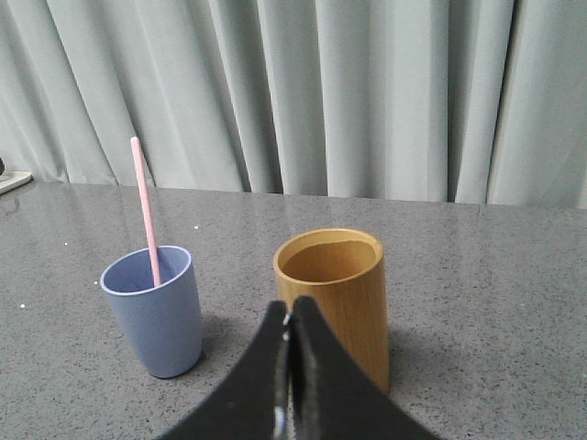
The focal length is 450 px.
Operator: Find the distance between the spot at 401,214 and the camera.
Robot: ~65.6 centimetres.
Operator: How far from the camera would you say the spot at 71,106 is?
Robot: ~86.7 centimetres.
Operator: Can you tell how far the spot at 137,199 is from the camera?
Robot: ~84.7 centimetres.
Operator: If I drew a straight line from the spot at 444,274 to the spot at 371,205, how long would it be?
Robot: ~20.5 centimetres.
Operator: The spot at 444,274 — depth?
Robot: ~51.1 centimetres.
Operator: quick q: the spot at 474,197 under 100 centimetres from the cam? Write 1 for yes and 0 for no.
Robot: 1
